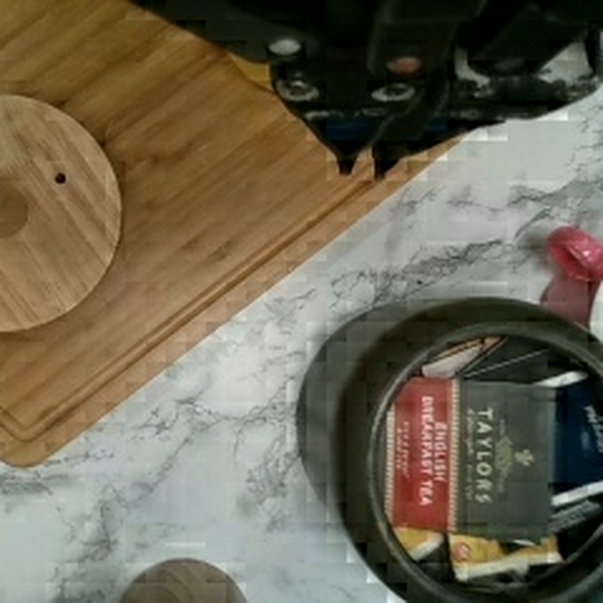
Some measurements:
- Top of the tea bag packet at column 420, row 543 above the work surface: 12.9cm
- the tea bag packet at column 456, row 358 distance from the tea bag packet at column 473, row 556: 9.9cm
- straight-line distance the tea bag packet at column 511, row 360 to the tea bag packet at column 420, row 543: 10.4cm
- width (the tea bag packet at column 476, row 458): 8.1cm
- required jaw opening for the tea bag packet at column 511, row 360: 2.3cm
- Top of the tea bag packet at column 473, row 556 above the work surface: 12.8cm
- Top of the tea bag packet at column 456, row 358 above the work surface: 12.1cm
